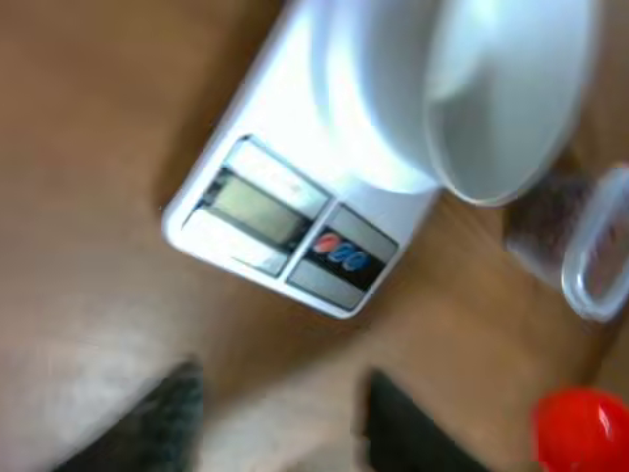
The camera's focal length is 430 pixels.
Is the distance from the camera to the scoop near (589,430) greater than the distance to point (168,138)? Yep
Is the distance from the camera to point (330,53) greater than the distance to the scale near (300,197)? Nope
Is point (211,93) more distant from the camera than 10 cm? Yep
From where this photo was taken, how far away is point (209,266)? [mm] That's 227 mm.
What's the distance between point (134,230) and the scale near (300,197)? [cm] Around 8.4 cm.
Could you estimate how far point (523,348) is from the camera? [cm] 53.3 cm from the camera.
